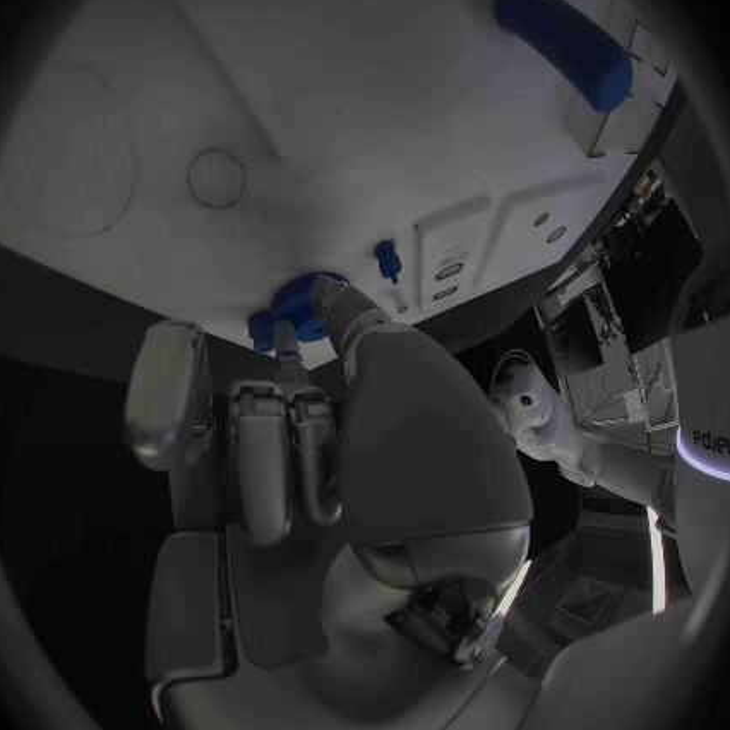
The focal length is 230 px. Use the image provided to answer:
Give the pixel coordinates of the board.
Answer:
(196, 72)

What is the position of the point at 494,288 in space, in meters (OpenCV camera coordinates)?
(0.164, -0.075, 0.260)

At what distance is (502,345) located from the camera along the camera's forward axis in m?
1.233

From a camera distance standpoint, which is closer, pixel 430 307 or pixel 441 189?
pixel 441 189

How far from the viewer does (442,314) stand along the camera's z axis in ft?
0.969

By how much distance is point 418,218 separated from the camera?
12.3 centimetres

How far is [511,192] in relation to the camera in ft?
0.384

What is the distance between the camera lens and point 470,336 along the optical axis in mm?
488

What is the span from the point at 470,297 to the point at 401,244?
0.161 metres

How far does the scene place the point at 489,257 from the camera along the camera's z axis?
6.94 inches

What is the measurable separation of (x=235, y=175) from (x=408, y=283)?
0.149 m

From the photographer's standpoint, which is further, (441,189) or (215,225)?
(441,189)

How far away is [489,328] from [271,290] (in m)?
0.485

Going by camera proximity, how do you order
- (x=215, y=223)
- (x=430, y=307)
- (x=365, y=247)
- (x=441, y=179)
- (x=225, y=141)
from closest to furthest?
(x=225, y=141)
(x=215, y=223)
(x=441, y=179)
(x=365, y=247)
(x=430, y=307)

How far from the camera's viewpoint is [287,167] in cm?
6.5

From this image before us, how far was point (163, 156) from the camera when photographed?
4.5 centimetres

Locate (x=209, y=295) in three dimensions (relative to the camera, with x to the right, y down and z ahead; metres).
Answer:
(-0.091, -0.033, 0.113)

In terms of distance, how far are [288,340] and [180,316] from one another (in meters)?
0.074
